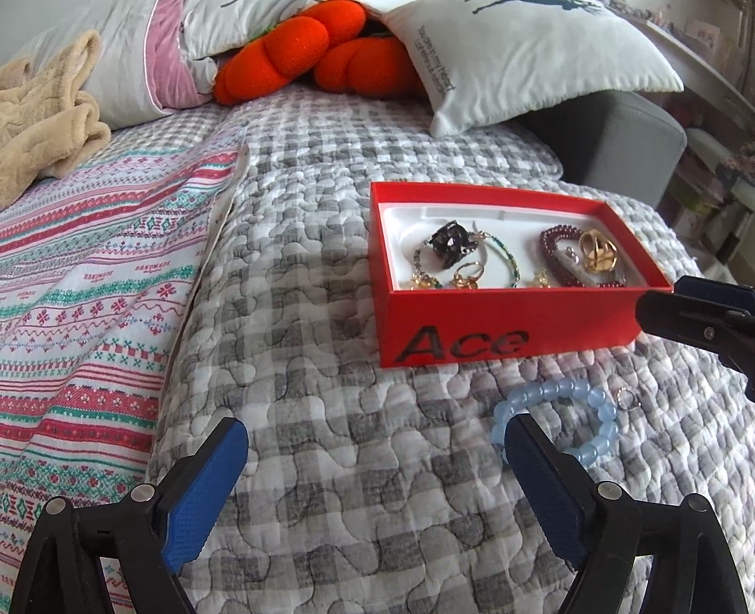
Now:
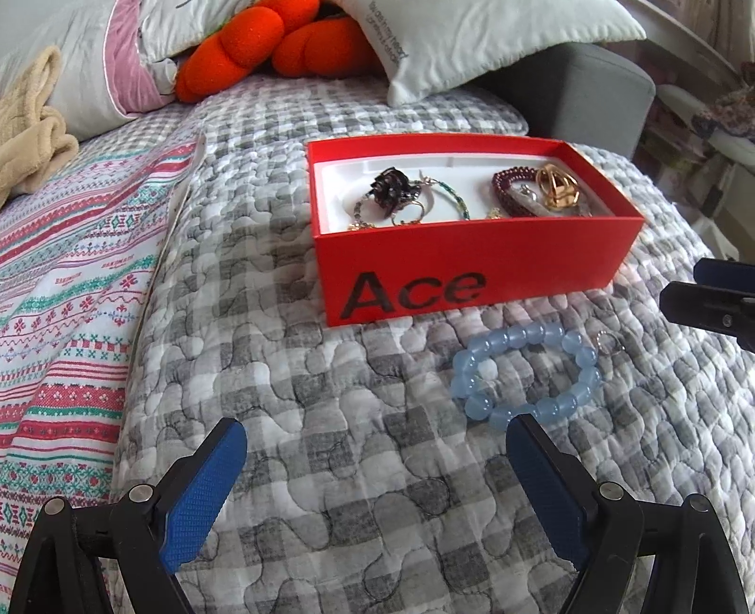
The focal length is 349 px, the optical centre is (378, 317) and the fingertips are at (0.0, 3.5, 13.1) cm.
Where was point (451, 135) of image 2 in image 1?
[505, 189]
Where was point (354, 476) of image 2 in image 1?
[403, 510]
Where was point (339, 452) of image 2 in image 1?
[390, 488]
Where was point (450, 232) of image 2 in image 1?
[509, 298]
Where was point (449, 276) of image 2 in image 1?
[499, 333]
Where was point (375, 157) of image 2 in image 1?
[433, 203]
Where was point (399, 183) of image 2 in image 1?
[460, 237]
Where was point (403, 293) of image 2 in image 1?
[456, 345]
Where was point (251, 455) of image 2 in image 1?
[306, 486]
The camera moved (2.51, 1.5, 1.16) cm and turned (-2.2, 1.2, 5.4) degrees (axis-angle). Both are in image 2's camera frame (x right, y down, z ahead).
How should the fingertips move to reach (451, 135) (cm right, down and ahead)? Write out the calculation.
Same point in image 1: (505, 189)
Lens distortion: too large to triangulate
Depth by eye ≈ 19.3 cm
Right of the camera ≈ 4.6 cm
Down from the camera ≈ -11.3 cm
From the fingertips = (right, down, depth) - fingertips = (4.6, -11.3, 19.3) - (0.0, 3.5, 13.1) = (4.6, -14.8, 6.2) cm
Is that point where the fingertips would close? no
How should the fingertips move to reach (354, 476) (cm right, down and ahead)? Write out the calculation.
Same point in image 1: (403, 510)
Lens distortion: too large to triangulate
Depth by eye ≈ 12.6 cm
Right of the camera ≈ -1.0 cm
Down from the camera ≈ 6.2 cm
From the fingertips = (right, down, depth) - fingertips = (-1.0, 6.2, 12.6) - (0.0, 3.5, 13.1) = (-1.0, 2.7, -0.5) cm
Is that point where the fingertips would close? no
